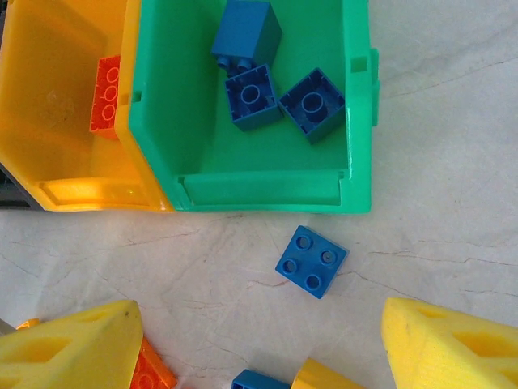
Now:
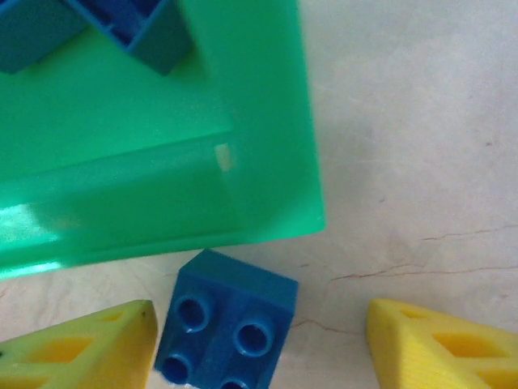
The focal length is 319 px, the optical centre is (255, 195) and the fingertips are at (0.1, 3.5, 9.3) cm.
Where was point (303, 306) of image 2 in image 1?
[352, 263]
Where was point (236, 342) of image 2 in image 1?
[321, 259]
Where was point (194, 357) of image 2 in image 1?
[298, 263]
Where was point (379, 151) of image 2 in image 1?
[402, 195]
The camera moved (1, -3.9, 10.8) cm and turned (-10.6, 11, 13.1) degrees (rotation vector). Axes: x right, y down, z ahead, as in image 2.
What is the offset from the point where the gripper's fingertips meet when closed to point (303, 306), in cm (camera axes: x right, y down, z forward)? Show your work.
In image 1: (352, 263)
Lens distortion: small
With the camera's turn undone = (352, 263) rotated by (10.6, -11, -13.1) degrees = (293, 186)
Disparity in y = 186 − 306 = -120 px
Pixels from centre = 186 − 195 = -9 px
Depth = (focal length × move down − pixels from centre × move ahead) ÷ disparity = (319 × (-3.9) − (-9) × 10.8) ÷ (-120) = (-1244.1 − (-97.2)) ÷ (-120) = -1146.9 ÷ (-120) = 9.6 cm
Right of the camera = (x − centre x) × depth ÷ focal length = (303 − 255) × 9.6 ÷ 319 = 1.4 cm
Down from the camera = (y − centre y) × depth ÷ focal length = (306 − 195) × 9.6 ÷ 319 = 3.3 cm
From the fingertips = (right, down, depth) − fingertips = (1.4, 3.3, 9.6) − (0.1, 3.5, 9.3) = (1.3, -0.2, 0.3) cm
Would closing now pinch that exact spot? yes
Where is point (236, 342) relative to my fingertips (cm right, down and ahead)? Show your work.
In image 1: (321, 259)
Lens distortion: small
With the camera's turn undone = (321, 259) rotated by (10.6, -11, -13.1) degrees = (264, 190)
Disparity in y = 190 − 342 = -152 px
Pixels from centre = 190 − 195 = -5 px
Depth = (focal length × move down − pixels from centre × move ahead) ÷ disparity = (319 × (-3.9) − (-5) × 10.8) ÷ (-152) = (-1244.1 − (-54)) ÷ (-152) = -1190.1 ÷ (-152) = 7.8 cm
Right of the camera = (x − centre x) × depth ÷ focal length = (236 − 255) × 7.8 ÷ 319 = -0.5 cm
Down from the camera = (y − centre y) × depth ÷ focal length = (342 − 195) × 7.8 ÷ 319 = 3.6 cm
From the fingertips = (right, down, depth) − fingertips = (-0.5, 3.6, 7.8) − (0.1, 3.5, 9.3) = (-0.6, 0.1, -1.5) cm
Would closing now pinch that exact spot? yes
